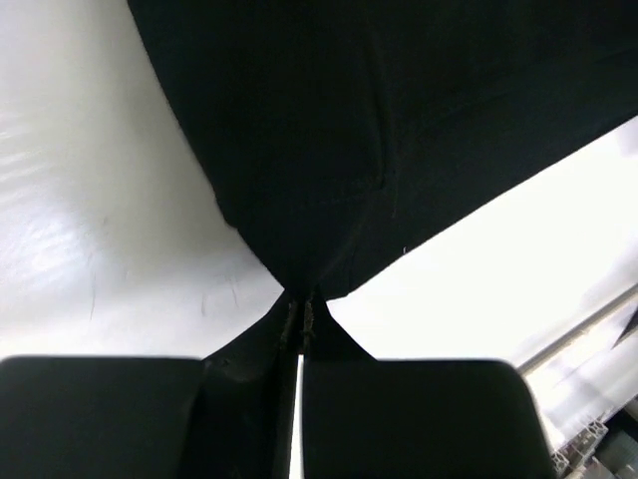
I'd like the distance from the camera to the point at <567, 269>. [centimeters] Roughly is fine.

Around 33 centimeters.

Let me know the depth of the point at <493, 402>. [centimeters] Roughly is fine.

About 3 centimeters from the camera.

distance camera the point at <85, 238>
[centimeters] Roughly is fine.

Roughly 12 centimeters from the viewpoint.

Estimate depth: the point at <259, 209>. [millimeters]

The point at <259, 209> sits about 149 millimeters away.

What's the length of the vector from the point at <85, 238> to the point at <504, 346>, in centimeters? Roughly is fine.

34 centimeters

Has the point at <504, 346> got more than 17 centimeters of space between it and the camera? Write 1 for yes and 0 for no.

1

